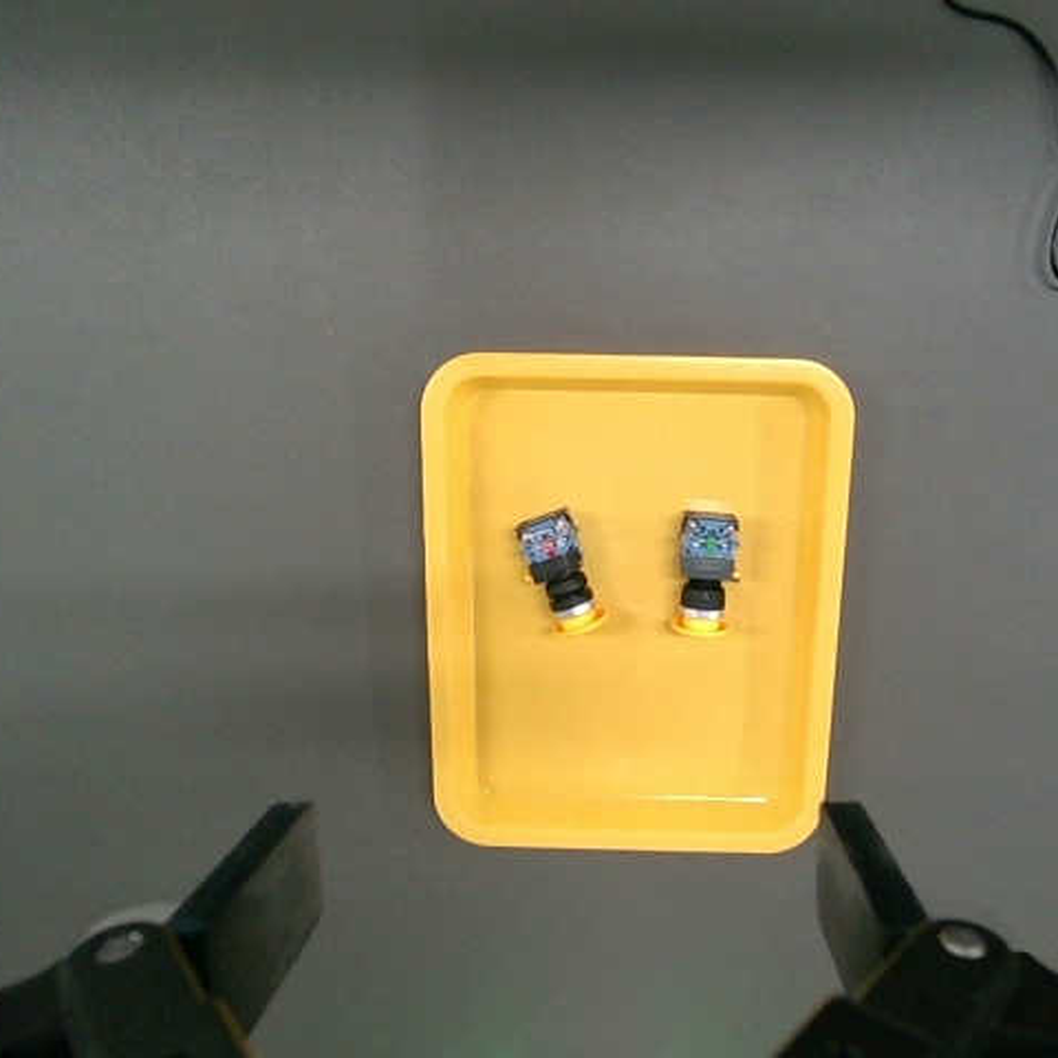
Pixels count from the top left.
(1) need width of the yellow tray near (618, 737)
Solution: 10.3 inches
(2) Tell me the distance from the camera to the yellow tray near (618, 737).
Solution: 23.4 inches
